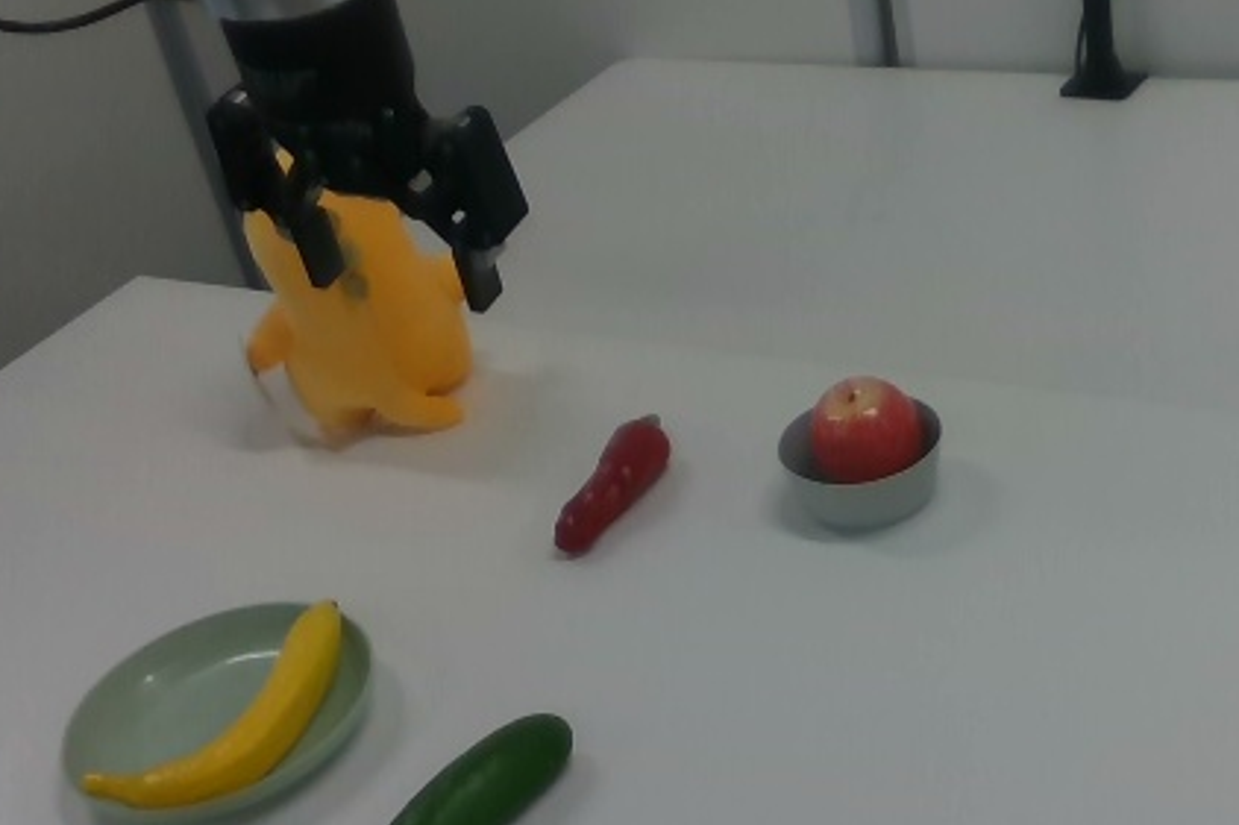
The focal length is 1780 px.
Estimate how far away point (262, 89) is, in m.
0.782
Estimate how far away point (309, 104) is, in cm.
77.9
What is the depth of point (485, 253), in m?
0.850
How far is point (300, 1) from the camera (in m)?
0.743
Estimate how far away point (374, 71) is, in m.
0.784
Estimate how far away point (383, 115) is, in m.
0.806
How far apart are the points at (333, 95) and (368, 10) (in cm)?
4.0
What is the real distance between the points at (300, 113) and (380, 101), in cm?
3.4
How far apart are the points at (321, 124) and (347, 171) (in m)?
0.049
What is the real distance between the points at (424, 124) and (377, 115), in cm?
2.1
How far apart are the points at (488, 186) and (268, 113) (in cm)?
10.0
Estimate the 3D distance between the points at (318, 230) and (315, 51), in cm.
14.1
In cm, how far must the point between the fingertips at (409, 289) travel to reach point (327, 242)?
4.8
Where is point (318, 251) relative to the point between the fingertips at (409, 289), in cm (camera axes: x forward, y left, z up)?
-0.3, 4.5, 1.9
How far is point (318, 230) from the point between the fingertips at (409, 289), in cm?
5.3
